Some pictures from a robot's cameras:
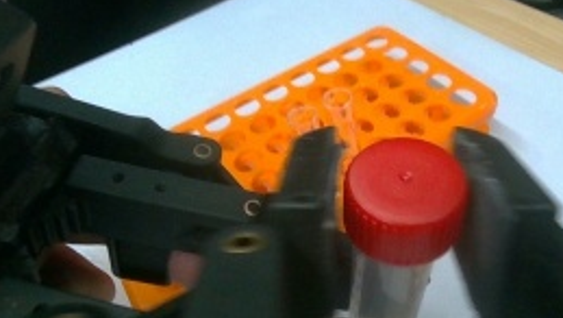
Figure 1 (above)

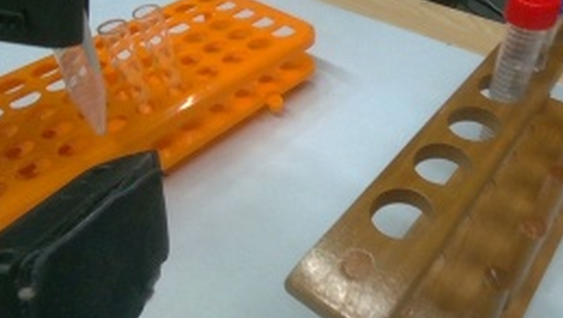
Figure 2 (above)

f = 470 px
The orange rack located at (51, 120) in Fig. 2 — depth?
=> Around 29.5 cm.
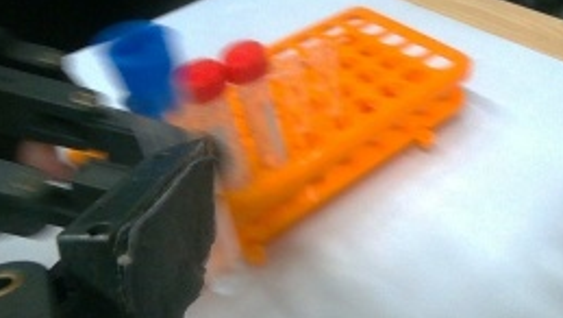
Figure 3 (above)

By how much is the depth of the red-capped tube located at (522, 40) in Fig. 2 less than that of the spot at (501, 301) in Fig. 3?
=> 5.1 cm.
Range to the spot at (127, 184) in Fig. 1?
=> Around 10.9 cm.
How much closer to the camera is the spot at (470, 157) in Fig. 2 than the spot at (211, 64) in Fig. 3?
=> 3.3 cm.
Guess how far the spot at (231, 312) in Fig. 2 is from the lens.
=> Around 24.3 cm.
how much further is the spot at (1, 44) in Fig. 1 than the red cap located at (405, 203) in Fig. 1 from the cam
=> Around 3.5 cm.
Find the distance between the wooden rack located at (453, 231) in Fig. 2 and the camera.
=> Around 16.1 cm.
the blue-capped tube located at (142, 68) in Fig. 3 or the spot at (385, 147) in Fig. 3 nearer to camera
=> The blue-capped tube located at (142, 68) in Fig. 3.
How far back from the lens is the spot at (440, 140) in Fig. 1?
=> Around 27.3 cm.
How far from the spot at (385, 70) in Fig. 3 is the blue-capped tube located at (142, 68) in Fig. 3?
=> Around 17.3 cm.
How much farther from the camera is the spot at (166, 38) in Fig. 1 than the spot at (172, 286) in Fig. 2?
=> 24.3 cm.
